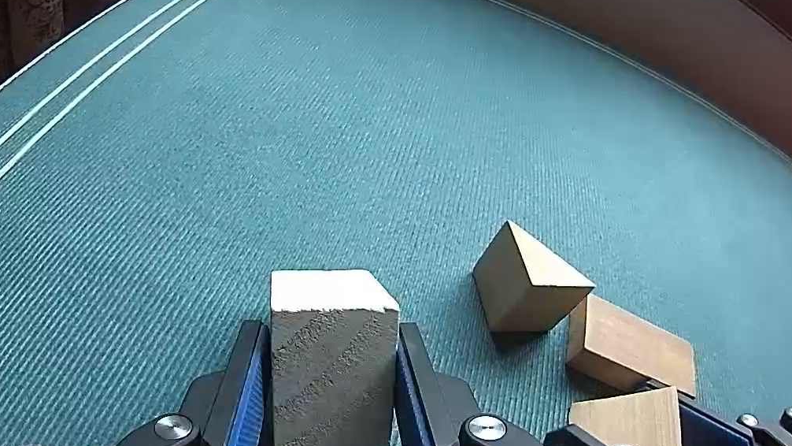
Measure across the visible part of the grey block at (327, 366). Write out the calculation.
Real size ≈ 2.9 cm
Edge pixels: (271, 366), (394, 366)
Size in the image = 394 - 271 = 123 px
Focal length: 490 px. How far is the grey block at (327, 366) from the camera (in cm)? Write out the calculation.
Depth = focal length · real size / size in the image = 490 · 2.9 / 123 = 11.6 cm
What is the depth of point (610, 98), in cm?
32.4
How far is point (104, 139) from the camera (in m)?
0.19
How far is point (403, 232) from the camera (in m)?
0.19
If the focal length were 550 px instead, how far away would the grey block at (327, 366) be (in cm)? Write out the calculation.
Depth = focal length · real size / size in the image = 550 · 2.9 / 123 = 13.0 cm
